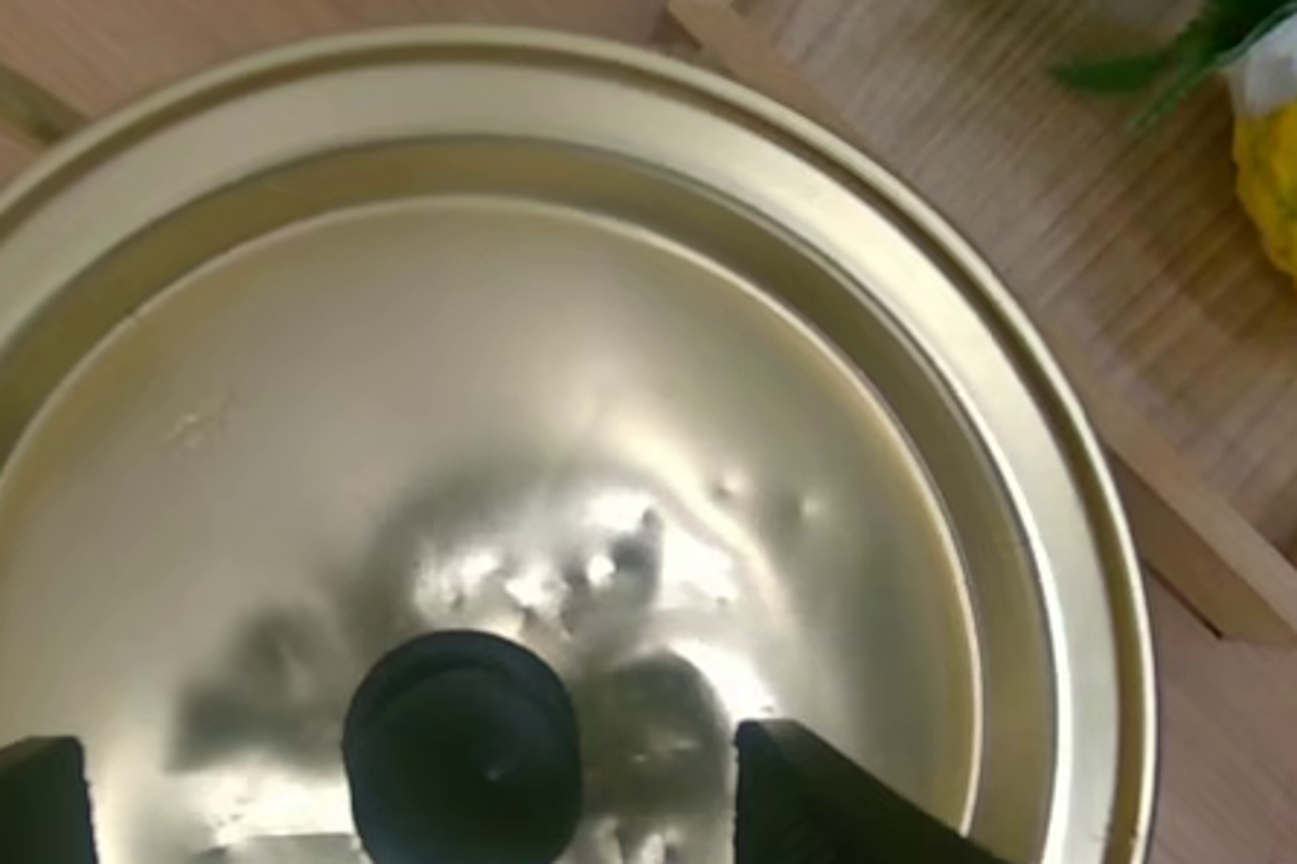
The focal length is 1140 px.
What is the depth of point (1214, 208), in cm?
21.3
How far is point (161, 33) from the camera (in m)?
0.205
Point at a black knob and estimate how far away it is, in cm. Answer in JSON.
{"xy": [458, 766], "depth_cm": 10.7}
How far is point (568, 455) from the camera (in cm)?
13.6
